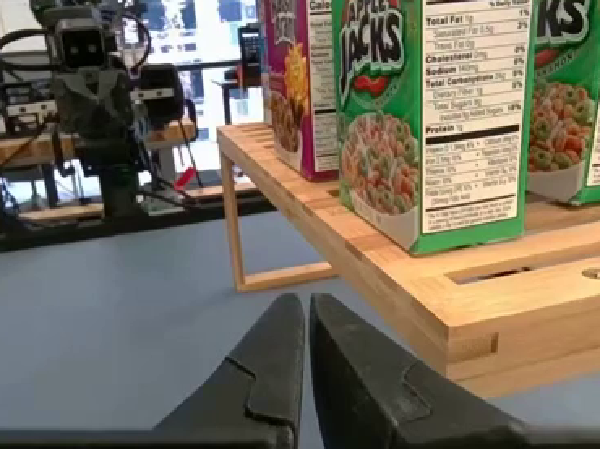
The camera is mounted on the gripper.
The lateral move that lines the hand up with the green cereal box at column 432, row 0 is 4 cm to the right.
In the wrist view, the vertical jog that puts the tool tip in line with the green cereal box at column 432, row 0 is 7 cm up.
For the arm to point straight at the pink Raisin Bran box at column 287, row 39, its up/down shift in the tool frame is 5 cm up.
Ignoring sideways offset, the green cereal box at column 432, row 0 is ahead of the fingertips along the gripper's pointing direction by 7 cm.
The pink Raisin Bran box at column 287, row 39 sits 20 cm from the gripper's fingertips.
